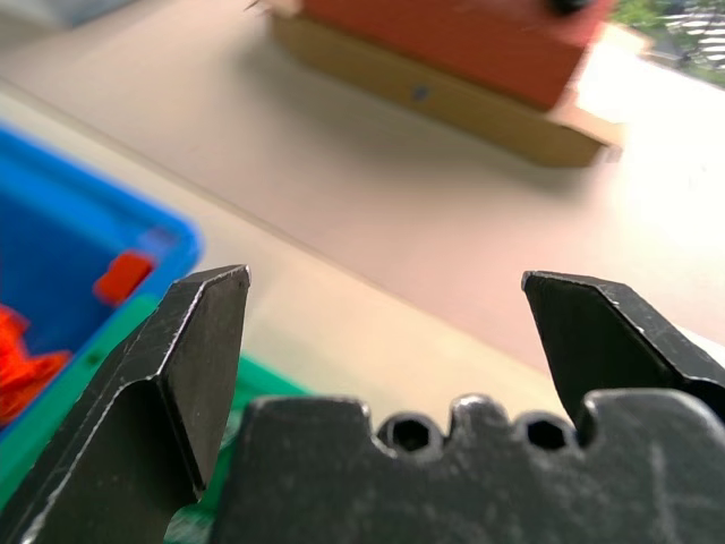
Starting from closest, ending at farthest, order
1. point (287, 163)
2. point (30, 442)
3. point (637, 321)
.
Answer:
point (637, 321)
point (30, 442)
point (287, 163)

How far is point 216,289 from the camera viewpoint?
8.0 cm

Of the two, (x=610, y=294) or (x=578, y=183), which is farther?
(x=578, y=183)

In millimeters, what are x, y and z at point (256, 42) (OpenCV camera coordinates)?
(-91, -209, 407)

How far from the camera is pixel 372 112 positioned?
0.375 meters

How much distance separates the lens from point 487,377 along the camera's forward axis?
0.266 meters

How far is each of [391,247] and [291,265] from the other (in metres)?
0.069

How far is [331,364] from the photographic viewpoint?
0.258 metres

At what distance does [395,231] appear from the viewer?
315 millimetres

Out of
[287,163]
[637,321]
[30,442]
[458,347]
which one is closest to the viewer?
[637,321]

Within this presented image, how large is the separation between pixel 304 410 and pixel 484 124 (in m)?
0.346

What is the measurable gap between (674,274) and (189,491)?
36.0 centimetres

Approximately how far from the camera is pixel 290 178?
329 millimetres

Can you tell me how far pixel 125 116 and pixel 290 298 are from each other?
0.204 metres

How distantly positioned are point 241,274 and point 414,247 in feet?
0.726

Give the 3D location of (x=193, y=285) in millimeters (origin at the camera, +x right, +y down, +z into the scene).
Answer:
(-27, 2, 75)

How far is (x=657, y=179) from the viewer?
0.367 metres

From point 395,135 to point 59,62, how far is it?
0.284 meters

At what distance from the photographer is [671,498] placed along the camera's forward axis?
4.4 centimetres

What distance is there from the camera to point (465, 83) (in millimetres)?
338

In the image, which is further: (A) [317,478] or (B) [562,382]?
(B) [562,382]

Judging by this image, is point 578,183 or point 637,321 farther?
point 578,183

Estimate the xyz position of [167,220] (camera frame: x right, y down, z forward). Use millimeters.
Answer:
(-96, -26, 227)
